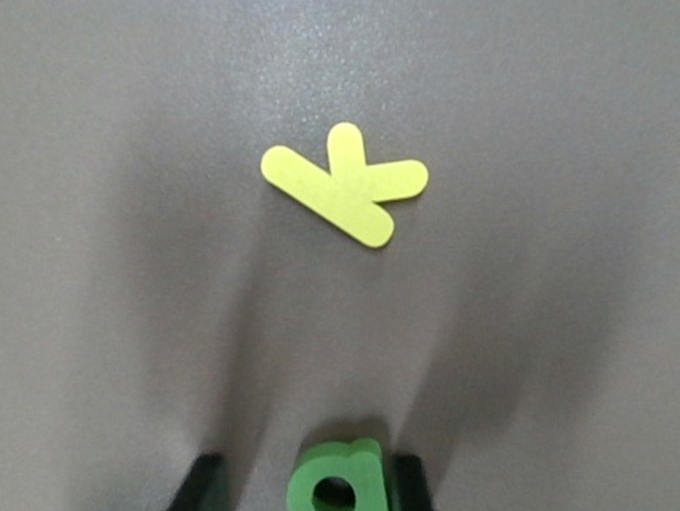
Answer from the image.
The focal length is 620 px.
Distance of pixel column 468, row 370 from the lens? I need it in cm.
About 15.0 cm
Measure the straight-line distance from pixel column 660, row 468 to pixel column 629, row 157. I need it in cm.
About 7.7 cm
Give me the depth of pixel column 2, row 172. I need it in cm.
About 14.7 cm
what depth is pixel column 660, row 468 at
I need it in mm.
About 152 mm
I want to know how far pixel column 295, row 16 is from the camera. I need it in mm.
About 141 mm
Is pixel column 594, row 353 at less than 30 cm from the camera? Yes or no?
Yes
